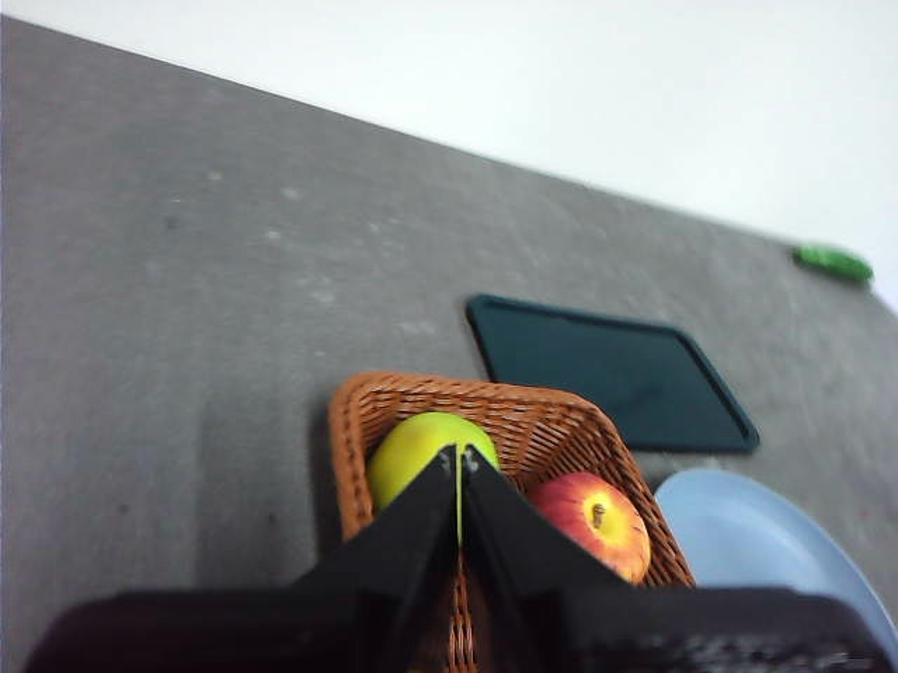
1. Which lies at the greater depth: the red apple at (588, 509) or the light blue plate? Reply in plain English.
The light blue plate is further away.
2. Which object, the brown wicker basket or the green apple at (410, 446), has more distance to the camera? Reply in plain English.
The brown wicker basket is the farther one.
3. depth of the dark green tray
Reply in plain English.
Roughly 60.1 cm.
